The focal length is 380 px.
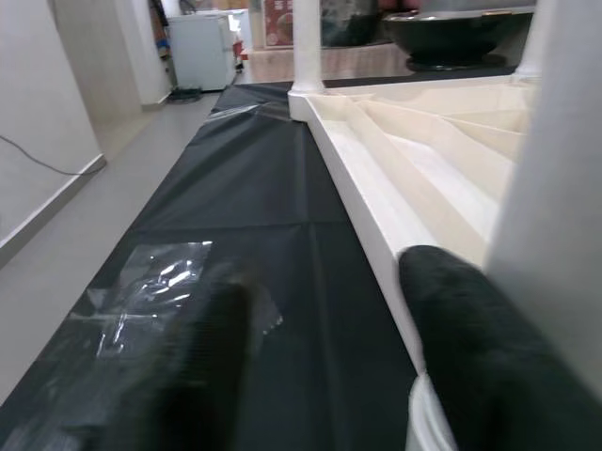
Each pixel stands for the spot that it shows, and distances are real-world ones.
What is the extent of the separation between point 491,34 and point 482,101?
25.01 inches

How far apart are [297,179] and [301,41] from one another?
0.229 meters

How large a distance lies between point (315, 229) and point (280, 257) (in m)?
0.043

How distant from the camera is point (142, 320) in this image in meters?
0.224

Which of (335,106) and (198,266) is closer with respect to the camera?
(198,266)

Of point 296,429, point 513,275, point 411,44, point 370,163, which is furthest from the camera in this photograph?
point 411,44

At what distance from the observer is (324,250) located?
27.5 cm

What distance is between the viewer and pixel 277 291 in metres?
0.240

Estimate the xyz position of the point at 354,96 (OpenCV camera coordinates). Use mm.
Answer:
(65, -168, 502)

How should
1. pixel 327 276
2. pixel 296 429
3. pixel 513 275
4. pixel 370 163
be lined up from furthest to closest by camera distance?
pixel 370 163, pixel 327 276, pixel 296 429, pixel 513 275

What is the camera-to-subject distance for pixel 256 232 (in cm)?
29.9

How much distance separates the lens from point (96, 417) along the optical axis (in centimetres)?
17.3

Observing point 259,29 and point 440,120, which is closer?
point 440,120

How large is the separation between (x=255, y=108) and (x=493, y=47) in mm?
776

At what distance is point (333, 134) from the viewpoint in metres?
0.467

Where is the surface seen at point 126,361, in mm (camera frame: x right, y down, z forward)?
(-92, 71, 198)

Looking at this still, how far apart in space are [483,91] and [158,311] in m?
0.469

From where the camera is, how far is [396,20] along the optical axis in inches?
41.31

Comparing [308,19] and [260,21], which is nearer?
[308,19]

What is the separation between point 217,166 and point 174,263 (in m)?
0.169

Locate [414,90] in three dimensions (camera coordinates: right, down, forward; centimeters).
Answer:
(15.0, -18.4, 52.4)

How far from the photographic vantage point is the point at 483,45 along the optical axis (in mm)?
1005

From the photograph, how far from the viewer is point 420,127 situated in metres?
0.416
